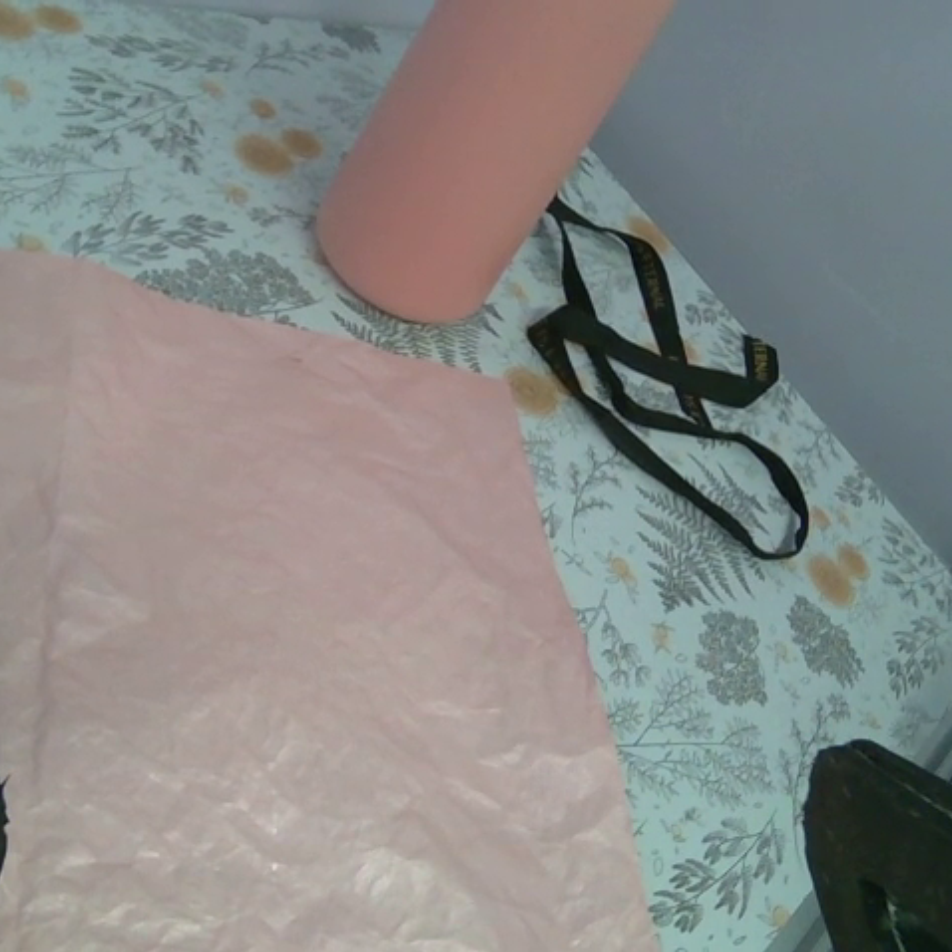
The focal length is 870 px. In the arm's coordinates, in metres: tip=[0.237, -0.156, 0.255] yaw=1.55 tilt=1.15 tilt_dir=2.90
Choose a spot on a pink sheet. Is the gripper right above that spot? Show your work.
Pink sheet: pixel (220, 576)
Where the gripper would land: below the picture
Gap right in the picture ≈ 0.027 m
Gap up in the picture ≈ 0.173 m
Picture right, in the arm's axes = (cos(yaw), sin(yaw)) = (cos(1.55), sin(1.55)) = (0.021, 1.000)
Picture up, in the arm's axes = (-sin(yaw), cos(yaw)) = (-1.000, 0.021)
Move = gap right · picture right + gap up · picture up = 0.027 · (0.021, 1.000) + 0.173 · (-1.000, 0.021) = (-0.172, 0.031) m
Goal = tip + move = (0.237, -0.156) + (-0.172, 0.031) = (0.065, -0.125) m
Length of the move = √((-0.172)² + 0.031²) = 0.175 m
Lined up (within 0.02 m)? 0.175 ≥ 0.02, so no
